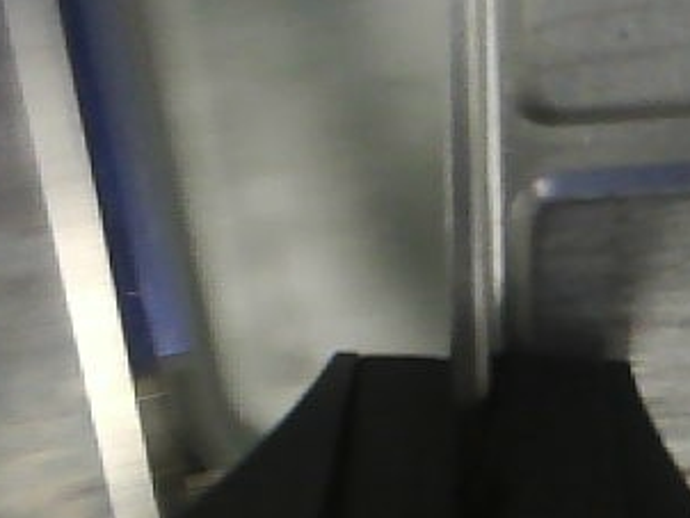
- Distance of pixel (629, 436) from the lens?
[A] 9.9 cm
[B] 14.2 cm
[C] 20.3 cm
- A
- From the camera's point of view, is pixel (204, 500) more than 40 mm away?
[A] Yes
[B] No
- A
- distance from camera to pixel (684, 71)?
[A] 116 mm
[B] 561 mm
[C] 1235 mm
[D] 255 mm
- A
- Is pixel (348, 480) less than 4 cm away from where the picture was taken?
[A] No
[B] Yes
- A
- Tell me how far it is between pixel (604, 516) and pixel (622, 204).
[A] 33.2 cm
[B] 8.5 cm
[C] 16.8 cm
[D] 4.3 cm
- D
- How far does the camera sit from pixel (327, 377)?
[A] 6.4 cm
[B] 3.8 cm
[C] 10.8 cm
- C
